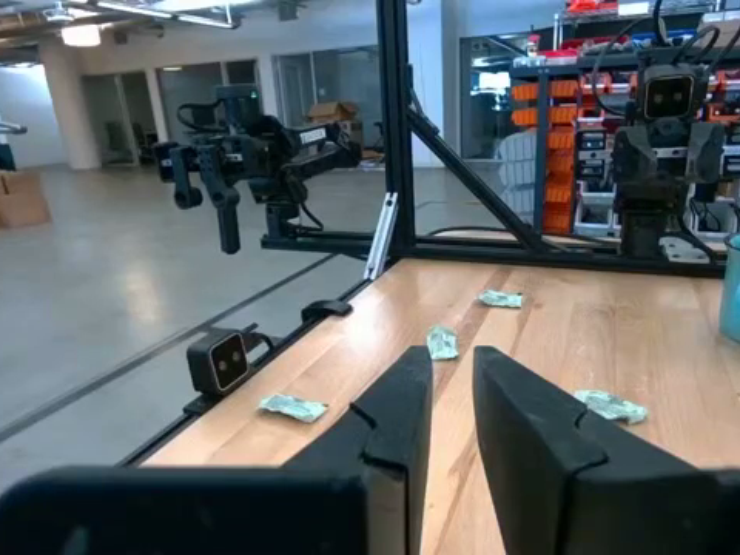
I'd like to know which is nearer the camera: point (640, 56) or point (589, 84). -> point (640, 56)
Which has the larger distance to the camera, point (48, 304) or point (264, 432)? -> point (48, 304)
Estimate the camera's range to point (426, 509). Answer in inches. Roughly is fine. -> 12
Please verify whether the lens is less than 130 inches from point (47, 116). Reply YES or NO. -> NO
